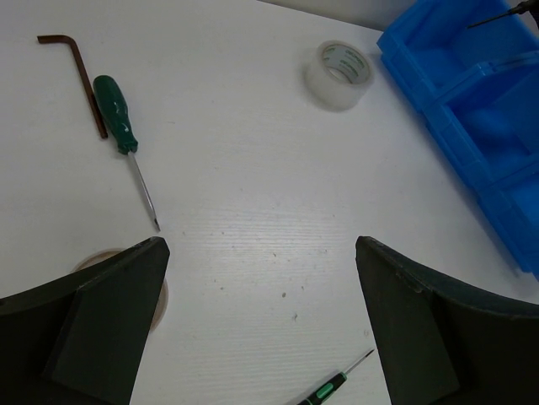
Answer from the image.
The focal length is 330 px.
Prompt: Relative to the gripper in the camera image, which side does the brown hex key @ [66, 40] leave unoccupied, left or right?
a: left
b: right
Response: b: right

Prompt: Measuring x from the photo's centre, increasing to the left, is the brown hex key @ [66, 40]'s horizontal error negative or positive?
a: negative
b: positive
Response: b: positive

